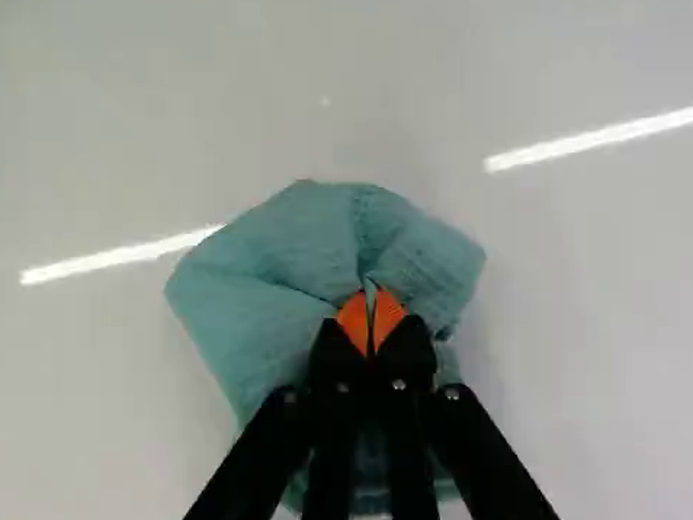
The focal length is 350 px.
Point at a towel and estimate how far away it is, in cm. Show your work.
Pixel: (259, 301)
Opposite edges: (180, 321), (483, 259)
Size in pixels = √((483 − 180)² + (321 − 259)²) = 309 px
Real size ≈ 16.3 cm
Distance = focal length × real size ÷ size in pixels = 350 × 16.3 ÷ 309 = 18.5 cm
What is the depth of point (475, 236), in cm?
21.6
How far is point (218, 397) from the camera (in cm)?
20.5
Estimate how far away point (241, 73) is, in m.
0.266
